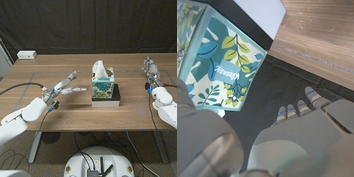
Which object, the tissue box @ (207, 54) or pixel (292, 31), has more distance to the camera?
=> Pixel (292, 31)
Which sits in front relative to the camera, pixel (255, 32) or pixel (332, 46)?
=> Pixel (255, 32)
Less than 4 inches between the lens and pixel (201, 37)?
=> Nope
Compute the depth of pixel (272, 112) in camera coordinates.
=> Approximately 30.3 inches
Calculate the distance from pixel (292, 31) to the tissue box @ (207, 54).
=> Approximately 8.3 inches
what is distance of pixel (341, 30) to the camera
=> Approximately 6.6 inches
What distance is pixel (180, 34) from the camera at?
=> Approximately 6.8 inches
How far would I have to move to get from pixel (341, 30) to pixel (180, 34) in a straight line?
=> Approximately 9.4 inches
